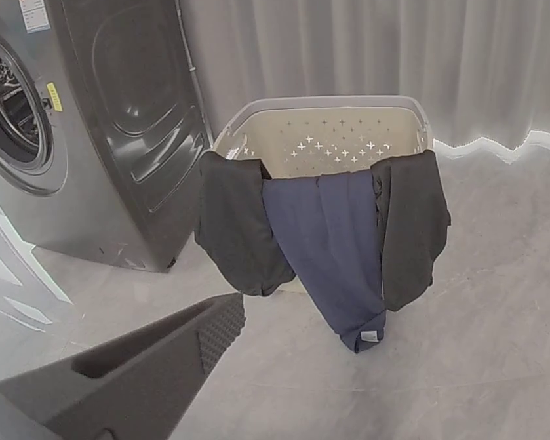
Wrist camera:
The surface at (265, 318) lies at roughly 76.5 cm from the camera.
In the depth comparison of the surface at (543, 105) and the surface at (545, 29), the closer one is the surface at (545, 29).
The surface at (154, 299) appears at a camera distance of 86.4 cm.
